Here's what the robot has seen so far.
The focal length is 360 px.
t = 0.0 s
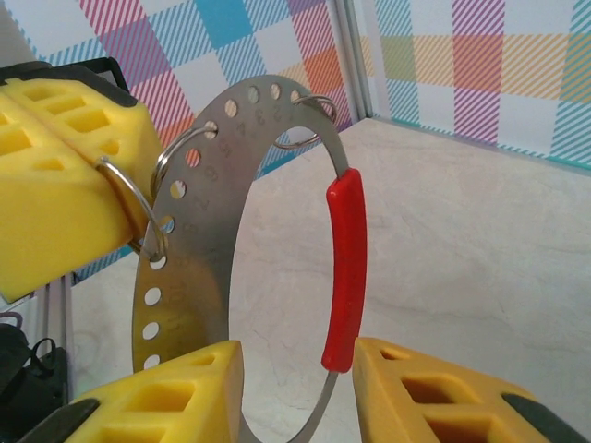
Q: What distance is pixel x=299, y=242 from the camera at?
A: Along the camera's viewing axis, pixel x=299, y=242 is 55.9 cm out.
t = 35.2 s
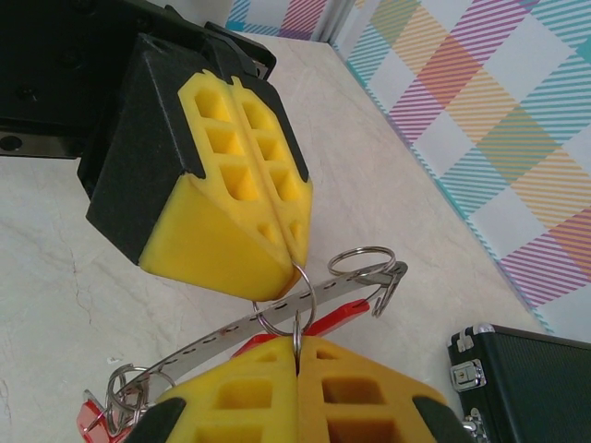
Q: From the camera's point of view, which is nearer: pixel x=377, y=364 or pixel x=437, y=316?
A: Weighing pixel x=377, y=364 against pixel x=437, y=316 for camera distance, the nearer is pixel x=377, y=364.
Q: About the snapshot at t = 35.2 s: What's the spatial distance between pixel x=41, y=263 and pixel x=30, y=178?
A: Pixel x=30, y=178 lies at a distance from pixel x=41, y=263 of about 9.8 cm.
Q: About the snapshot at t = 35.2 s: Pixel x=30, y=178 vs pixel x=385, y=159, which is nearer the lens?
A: Between pixel x=385, y=159 and pixel x=30, y=178, the nearer to the camera turns out to be pixel x=30, y=178.
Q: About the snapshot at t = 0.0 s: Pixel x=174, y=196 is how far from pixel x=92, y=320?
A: The distance of pixel x=92, y=320 from pixel x=174, y=196 is about 57.1 cm.
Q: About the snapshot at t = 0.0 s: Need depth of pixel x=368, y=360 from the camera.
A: From where the picture was taken, pixel x=368, y=360 is about 7.7 cm away.
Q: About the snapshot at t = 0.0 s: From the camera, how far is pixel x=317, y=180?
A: The range from the camera to pixel x=317, y=180 is 68.7 cm.
